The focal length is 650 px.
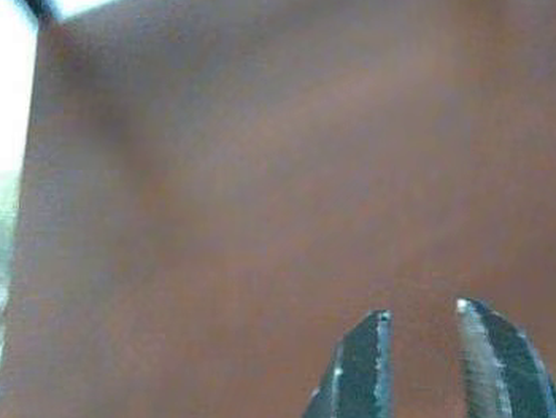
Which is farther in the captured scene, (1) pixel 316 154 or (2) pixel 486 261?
(1) pixel 316 154

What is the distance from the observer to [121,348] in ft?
0.86

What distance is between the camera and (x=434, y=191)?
0.851 ft

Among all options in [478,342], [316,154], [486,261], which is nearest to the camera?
[478,342]

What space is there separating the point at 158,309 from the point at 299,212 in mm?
70

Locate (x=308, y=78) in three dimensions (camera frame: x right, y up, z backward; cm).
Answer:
(1.8, 7.1, -35.9)

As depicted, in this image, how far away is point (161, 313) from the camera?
266 millimetres

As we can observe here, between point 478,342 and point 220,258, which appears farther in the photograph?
point 220,258

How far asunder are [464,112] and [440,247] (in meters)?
0.08

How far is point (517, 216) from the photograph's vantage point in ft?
0.76

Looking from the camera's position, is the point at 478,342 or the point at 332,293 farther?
the point at 332,293

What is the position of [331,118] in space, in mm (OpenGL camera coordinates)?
(27, 45, -323)

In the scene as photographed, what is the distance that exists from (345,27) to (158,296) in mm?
204

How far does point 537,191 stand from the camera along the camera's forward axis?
23.9 centimetres

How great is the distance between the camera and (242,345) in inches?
9.30

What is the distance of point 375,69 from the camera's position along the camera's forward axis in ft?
1.12

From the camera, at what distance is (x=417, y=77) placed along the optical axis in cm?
32.4

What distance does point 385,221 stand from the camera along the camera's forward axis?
10.09 inches

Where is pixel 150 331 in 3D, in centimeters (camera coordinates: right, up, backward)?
(-5.0, -4.8, -26.1)

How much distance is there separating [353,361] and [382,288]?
148 millimetres

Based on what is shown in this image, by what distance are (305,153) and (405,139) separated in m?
0.05

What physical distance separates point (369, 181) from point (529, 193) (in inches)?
2.72

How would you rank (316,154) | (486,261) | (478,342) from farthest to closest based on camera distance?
1. (316,154)
2. (486,261)
3. (478,342)
